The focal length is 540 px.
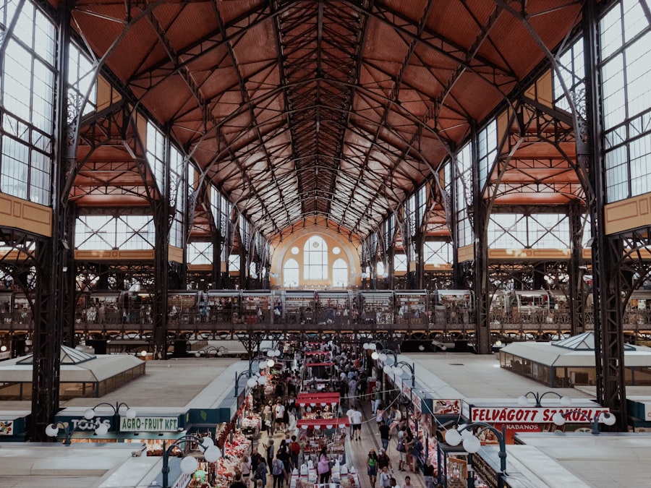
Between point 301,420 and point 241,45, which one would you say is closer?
point 301,420

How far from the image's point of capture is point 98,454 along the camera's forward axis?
33.3ft

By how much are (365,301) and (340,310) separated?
6.25 ft

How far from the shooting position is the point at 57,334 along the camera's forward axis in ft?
55.1

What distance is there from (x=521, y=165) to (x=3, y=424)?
91.2ft

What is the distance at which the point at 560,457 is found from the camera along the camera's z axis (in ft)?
31.9

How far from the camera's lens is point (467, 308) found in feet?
103

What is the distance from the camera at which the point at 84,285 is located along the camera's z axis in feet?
124

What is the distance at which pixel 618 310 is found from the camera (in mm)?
16808

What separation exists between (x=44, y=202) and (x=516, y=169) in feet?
79.6

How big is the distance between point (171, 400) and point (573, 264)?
89.0ft

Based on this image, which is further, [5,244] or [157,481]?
[5,244]

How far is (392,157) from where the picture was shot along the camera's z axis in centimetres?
4110

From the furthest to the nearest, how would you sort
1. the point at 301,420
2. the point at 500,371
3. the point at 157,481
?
the point at 500,371 > the point at 301,420 > the point at 157,481

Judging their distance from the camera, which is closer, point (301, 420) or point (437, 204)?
point (301, 420)

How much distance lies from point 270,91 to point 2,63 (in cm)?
1940

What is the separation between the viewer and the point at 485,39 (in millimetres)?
22993

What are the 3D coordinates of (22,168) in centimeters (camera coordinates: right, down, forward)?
(-903, -224, 1605)

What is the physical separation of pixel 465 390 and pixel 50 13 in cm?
1849

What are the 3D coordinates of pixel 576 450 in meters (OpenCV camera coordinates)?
(4.72, 3.89, 10.24)

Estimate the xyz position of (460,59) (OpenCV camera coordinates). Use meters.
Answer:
(5.91, -8.08, 23.80)

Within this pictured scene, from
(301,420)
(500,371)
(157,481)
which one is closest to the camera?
(157,481)

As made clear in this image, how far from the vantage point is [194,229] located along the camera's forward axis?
46722mm
